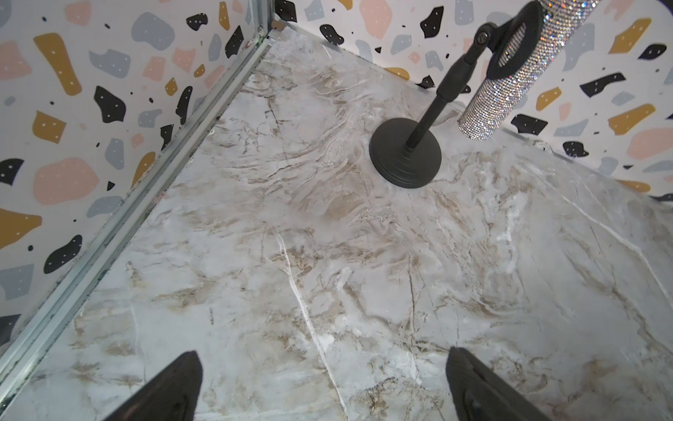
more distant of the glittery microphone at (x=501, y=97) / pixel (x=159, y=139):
Pixel (x=159, y=139)
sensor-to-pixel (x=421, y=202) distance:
38.2cm
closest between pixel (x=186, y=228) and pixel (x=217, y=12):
Pixel (x=186, y=228)
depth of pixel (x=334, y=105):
41.9cm
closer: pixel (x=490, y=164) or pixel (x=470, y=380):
Pixel (x=470, y=380)
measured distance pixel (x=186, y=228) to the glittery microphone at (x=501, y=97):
36.8cm
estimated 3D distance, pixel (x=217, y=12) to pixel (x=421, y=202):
41.4cm
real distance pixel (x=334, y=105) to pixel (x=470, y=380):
40.4cm
